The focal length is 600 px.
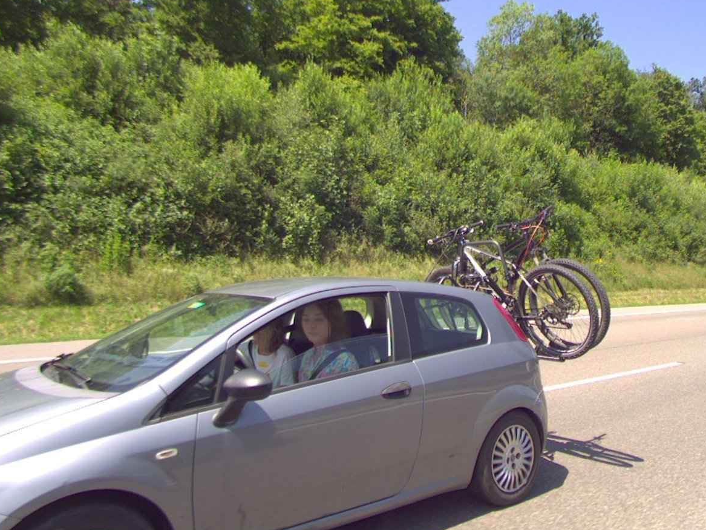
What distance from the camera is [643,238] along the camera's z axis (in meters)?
39.2

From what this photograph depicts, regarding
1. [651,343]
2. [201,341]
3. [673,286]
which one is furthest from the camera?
[673,286]

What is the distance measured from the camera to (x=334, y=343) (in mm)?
4359

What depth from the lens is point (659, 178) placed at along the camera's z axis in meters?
46.4

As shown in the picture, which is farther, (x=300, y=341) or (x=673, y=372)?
(x=673, y=372)

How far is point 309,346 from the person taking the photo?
446cm

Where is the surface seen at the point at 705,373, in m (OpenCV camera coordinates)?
(5.26, 1.56, 8.45)

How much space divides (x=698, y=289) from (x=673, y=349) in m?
30.7

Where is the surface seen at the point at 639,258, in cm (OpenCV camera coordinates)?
(1907, -44, 3818)

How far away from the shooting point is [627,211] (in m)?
41.2

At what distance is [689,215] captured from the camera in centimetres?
4335

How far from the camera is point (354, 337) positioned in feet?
14.0

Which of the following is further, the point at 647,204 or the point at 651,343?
the point at 647,204

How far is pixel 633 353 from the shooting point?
10.8 m

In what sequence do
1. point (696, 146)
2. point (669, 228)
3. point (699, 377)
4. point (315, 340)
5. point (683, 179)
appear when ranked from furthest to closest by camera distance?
point (696, 146)
point (683, 179)
point (669, 228)
point (699, 377)
point (315, 340)

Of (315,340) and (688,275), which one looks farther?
(688,275)

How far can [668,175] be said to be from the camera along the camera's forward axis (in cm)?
4639

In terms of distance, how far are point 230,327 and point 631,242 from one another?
40.0 metres

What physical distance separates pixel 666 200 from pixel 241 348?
50.0m

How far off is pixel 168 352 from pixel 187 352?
211mm

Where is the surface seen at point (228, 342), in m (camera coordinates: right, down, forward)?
(-0.82, 0.50, 4.10)

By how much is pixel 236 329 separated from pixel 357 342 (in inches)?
36.9

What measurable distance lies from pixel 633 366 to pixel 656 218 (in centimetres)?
3822
